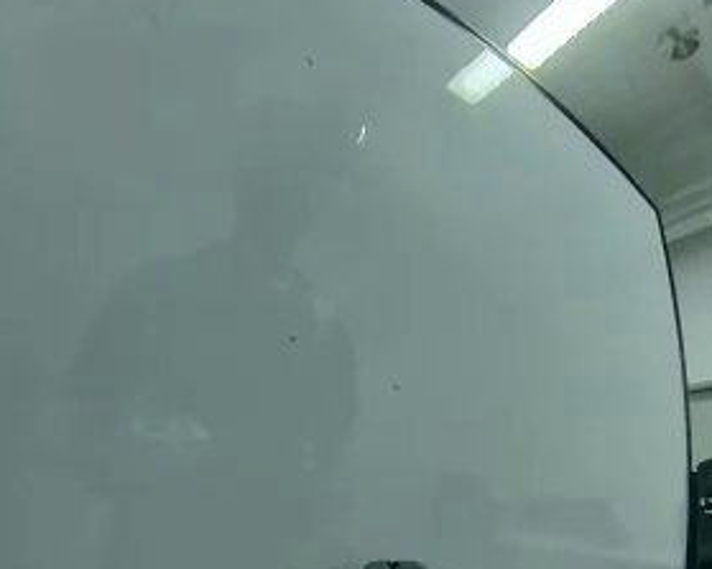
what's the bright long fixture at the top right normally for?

It's a ceiling light, used to light up the room.

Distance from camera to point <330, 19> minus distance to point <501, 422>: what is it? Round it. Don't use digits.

Six centimetres

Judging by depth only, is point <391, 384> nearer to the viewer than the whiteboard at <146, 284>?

Nope

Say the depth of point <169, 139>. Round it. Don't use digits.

Twenty-three centimetres

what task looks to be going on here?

unclear, maybe wiping or inspecting a glossy panel

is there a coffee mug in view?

No, there's no mug in view.

